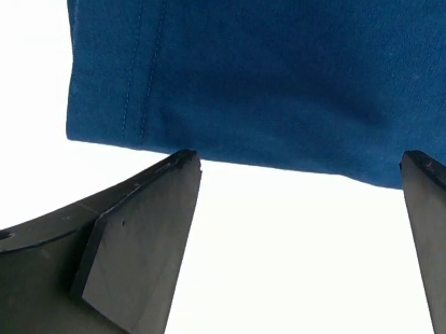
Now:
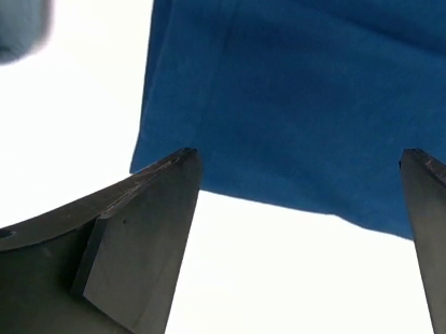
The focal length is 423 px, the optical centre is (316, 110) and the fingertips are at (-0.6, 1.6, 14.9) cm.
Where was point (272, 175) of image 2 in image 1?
[257, 131]
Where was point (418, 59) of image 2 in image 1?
out of view
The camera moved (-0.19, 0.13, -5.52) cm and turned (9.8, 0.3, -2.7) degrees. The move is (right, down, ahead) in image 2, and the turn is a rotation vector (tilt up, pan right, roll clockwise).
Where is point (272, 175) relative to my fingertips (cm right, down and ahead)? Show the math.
Match in image 1: (257, 131)
Lens distortion: small
Without the rotation = (257, 131) rotated by (-9.8, -0.3, 2.7) degrees = (251, 202)
Disparity in y = 202 − 175 = 27 px
Pixels from centre = 202 − 110 = 92 px
Depth = (focal length × move down − pixels from centre × move ahead) ÷ disparity = (423 × 0.13 − 92 × (-5.52)) ÷ 27 = (54.99 − (-507.84)) ÷ 27 = 562.83 ÷ 27 = 20.8 cm
Right of the camera = (x − centre x) × depth ÷ focal length = (272 − 316) × 20.8 ÷ 423 = -2.2 cm
Down from the camera = (y − centre y) × depth ÷ focal length = (175 − 110) × 20.8 ÷ 423 = 3.2 cm
Offset = (right, down, depth) − fingertips = (-2.2, 3.2, 20.8) − (-0.6, 1.6, 14.9) = (-1.6, 1.6, 5.9) cm
Between the fingers? no
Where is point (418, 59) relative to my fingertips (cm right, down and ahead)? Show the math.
Match in image 1: out of view, so can't triangulate
Depth by eye ≈ 19.0 cm
Right of the camera = (x − centre x) × depth ÷ focal length = (418 − 316) × 19.0 ÷ 423 = 4.6 cm
Down from the camera = (y − centre y) × depth ÷ focal length = (59 − 110) × 19.0 ÷ 423 = -2.3 cm
Offset = (right, down, depth) − fingertips = (4.6, -2.3, 19.0) − (-0.6, 1.6, 14.9) = (5.2, -3.9, 4.1) cm
Between the fingers? no
